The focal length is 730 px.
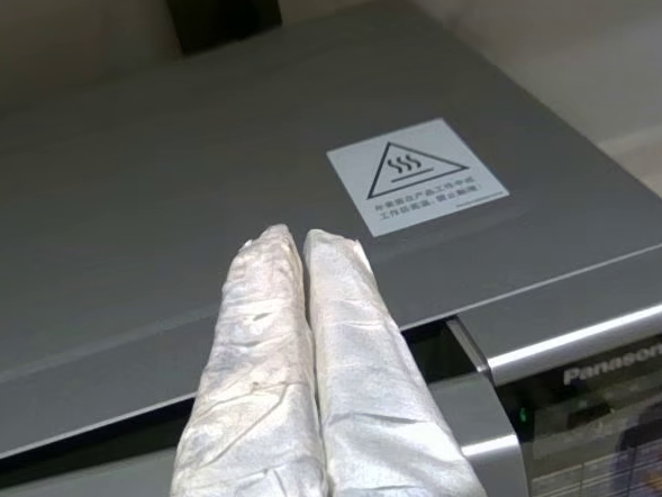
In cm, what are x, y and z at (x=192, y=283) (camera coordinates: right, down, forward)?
(-5.8, 1.5, 29.8)

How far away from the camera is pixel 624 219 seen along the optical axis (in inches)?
11.58

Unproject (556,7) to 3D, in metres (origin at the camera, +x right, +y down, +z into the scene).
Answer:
(0.193, -0.209, 0.683)

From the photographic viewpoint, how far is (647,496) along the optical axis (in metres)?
0.328

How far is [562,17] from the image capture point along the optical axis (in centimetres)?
69.0

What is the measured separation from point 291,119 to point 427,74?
0.263ft

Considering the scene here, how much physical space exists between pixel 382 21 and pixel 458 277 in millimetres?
267

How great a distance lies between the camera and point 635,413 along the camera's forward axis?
287 millimetres

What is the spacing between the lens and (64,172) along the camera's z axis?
0.395 meters

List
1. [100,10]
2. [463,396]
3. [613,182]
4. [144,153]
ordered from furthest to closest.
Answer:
[100,10], [144,153], [613,182], [463,396]

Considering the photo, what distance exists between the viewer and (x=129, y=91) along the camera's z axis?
474mm

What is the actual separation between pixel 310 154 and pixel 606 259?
15.1 cm

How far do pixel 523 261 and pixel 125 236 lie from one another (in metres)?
0.175

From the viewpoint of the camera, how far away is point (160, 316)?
285 millimetres

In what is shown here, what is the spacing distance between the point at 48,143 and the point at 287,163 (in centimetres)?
16.3

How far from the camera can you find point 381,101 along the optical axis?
40.5 cm

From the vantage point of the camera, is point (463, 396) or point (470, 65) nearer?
point (463, 396)

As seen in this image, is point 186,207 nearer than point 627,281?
No

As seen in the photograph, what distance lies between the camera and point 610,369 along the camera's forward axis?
0.871 feet

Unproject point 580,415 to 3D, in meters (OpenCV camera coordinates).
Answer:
(0.090, 0.062, 0.278)

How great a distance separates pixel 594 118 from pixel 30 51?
0.530 m

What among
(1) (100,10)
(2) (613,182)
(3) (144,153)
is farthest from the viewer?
(1) (100,10)

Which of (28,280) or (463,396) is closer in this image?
(463,396)
